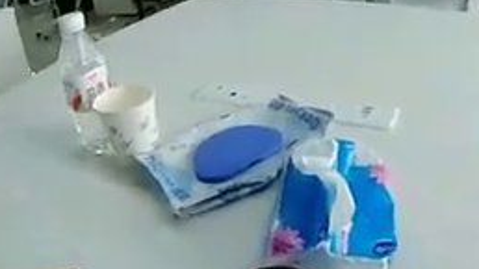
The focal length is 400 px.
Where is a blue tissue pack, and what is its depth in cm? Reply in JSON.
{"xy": [357, 249], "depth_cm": 29.5}
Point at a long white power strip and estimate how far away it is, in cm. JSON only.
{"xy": [364, 115], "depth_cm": 51.0}
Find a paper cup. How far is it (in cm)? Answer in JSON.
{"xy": [125, 106], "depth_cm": 44.0}
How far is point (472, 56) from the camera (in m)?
0.676
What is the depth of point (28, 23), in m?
4.187
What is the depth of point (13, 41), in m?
1.849
